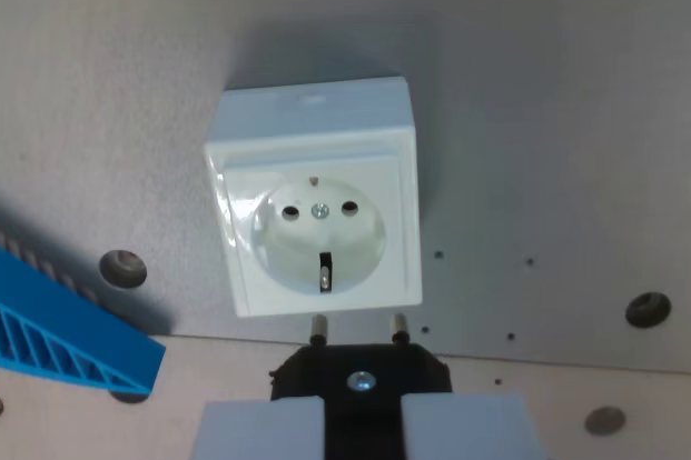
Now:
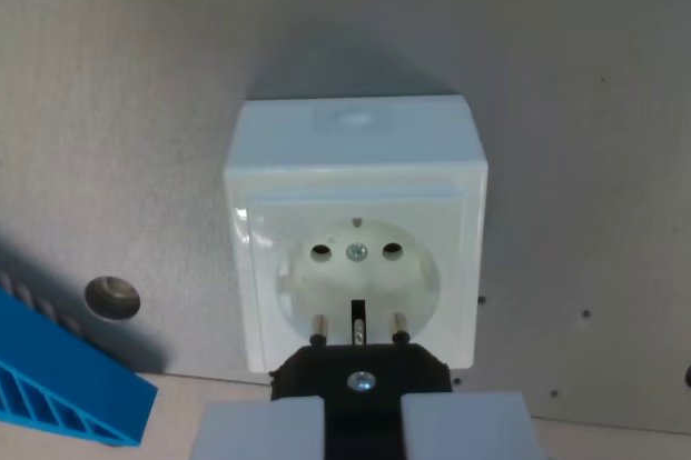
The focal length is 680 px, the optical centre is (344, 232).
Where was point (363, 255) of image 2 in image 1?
[325, 213]
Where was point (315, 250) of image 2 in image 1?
[286, 211]
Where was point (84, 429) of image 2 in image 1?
[103, 380]
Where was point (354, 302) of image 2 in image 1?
[322, 255]
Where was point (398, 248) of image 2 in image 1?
[355, 206]
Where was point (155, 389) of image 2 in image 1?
[163, 348]
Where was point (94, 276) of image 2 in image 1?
[106, 250]
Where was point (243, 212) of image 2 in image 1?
[220, 176]
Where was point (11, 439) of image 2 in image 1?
[41, 401]
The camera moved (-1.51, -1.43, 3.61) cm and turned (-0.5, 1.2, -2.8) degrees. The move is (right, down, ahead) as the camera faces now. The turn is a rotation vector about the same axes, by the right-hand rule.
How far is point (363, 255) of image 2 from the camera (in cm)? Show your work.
Match in image 1: (325, 213)
Lens distortion: small
Corrected for the turn = (325, 213) rotated by (0.5, -1.2, 2.8) degrees = (312, 206)
Shift in x = 312 - 363 = -51 px
Pixels from centre = 312 - 344 = -32 px
Depth = (focal length * move right - pixels from centre * move ahead) / shift = (680 * (-1.51) - (-32) * 3.61) / (-51) = (-1026.8 - (-115.52)) / (-51) = -911.28 / (-51) = 17.9 cm
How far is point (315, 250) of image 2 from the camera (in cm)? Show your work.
Match in image 1: (286, 211)
Lens distortion: small
Corrected for the turn = (286, 211) rotated by (0.5, -1.2, 2.8) degrees = (273, 202)
Shift in y = 202 - 250 = -48 px
Pixels from centre = 202 - 232 = -30 px
Depth = (focal length * move down - pixels from centre * move ahead) / shift = (680 * (-1.43) - (-30) * 3.61) / (-48) = (-972.4 - (-108.3)) / (-48) = -864.1 / (-48) = 18.0 cm
